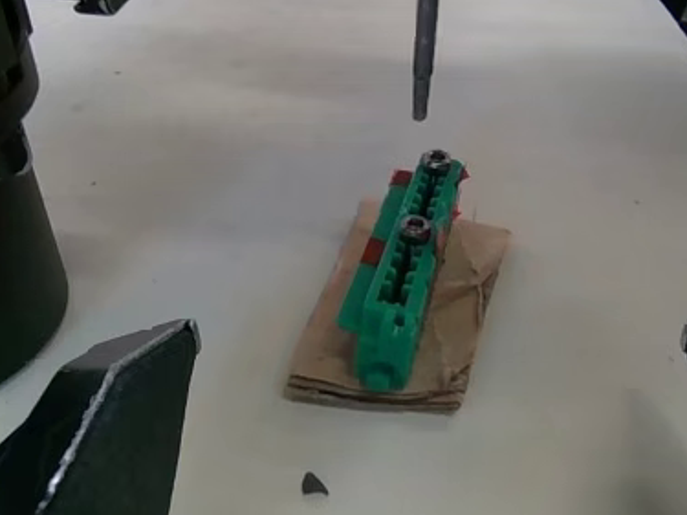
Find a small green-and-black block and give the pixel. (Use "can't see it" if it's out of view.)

403,268

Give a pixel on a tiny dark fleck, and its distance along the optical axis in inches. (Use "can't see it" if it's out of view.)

316,488, 4 in

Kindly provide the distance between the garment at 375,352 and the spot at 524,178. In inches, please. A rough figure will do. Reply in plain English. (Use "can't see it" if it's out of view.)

can't see it

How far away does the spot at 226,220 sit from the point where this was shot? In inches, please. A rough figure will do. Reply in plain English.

6 in.

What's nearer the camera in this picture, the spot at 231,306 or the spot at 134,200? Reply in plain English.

The spot at 231,306 is closer to the camera.

